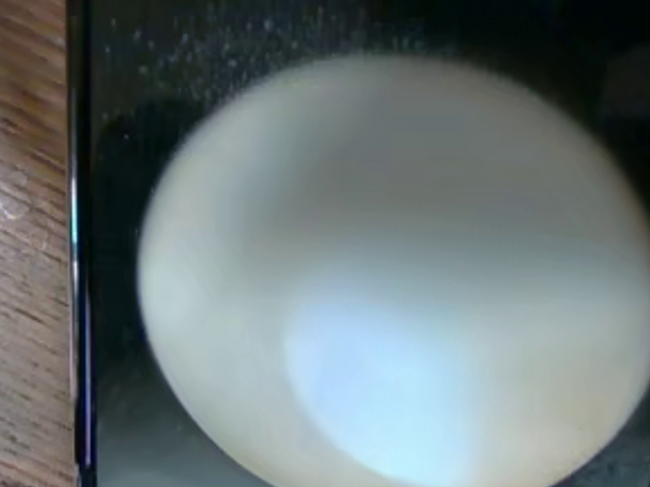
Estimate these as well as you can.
<question>I want to know how far the spot at (299, 156) is from the spot at (138, 289). (Unit: centimetres)</question>
<answer>2.7 cm</answer>
<question>Could you work out the distance between the spot at (341, 34) and the spot at (107, 149), in centimetres?</question>
<answer>3.0 cm</answer>
<question>What's the distance from my viewpoint to the spot at (466, 384), in centimetres?</question>
<answer>8.6 cm</answer>
<question>In this picture, how far from the camera is the spot at (107, 149), in centimetres?</question>
<answer>8.5 cm</answer>
<question>What's the straight distance from the spot at (466, 384) over to the spot at (19, 244), in centimetres?</question>
<answer>5.9 cm</answer>
<question>Guess how far the spot at (457, 186) is from the lens. (Unit: centimetres)</question>
<answer>7.7 cm</answer>
<question>The spot at (341, 34) — depth, in centimetres?</question>
<answer>7.5 cm</answer>
<question>If I'm looking through this camera, how far away is the spot at (138, 289), in centimetres?</question>
<answer>9.0 cm</answer>
